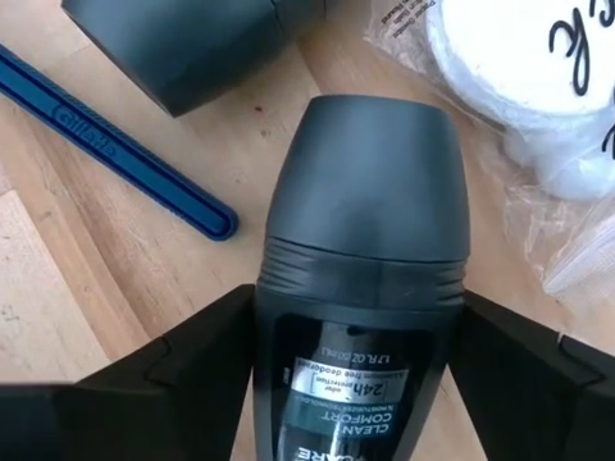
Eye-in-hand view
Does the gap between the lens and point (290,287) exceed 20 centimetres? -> No.
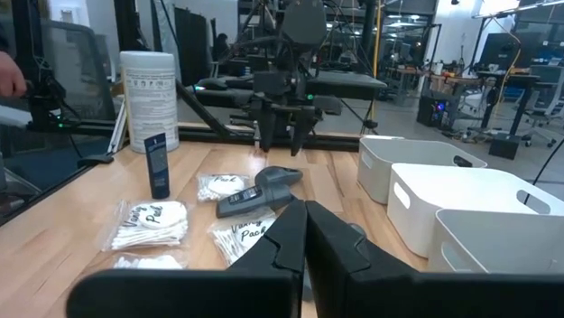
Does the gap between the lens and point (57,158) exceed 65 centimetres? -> Yes.
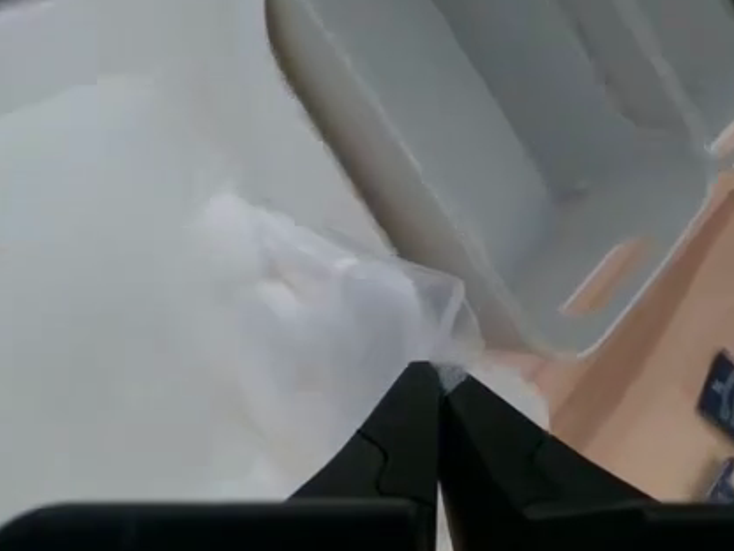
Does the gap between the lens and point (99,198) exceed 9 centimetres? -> Yes.
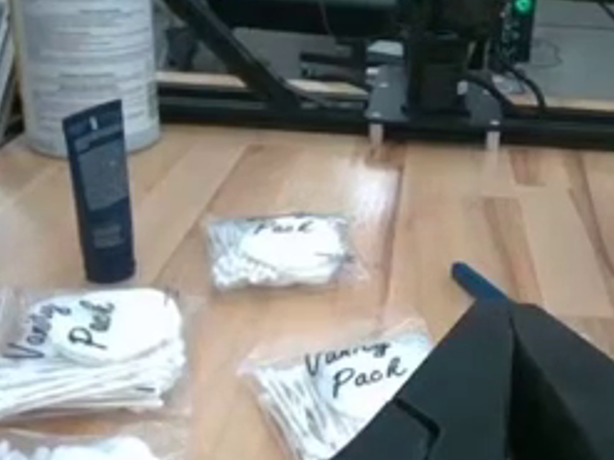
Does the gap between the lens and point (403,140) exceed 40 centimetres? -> Yes.
